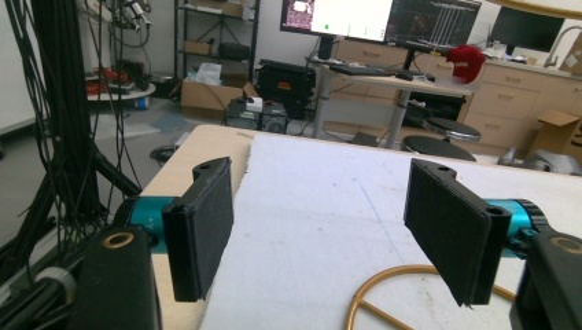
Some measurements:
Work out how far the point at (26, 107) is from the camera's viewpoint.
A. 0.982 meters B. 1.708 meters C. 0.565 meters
B
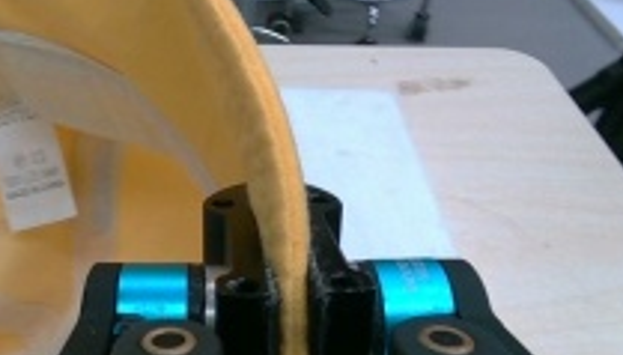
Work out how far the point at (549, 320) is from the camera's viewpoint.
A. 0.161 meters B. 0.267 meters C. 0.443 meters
B
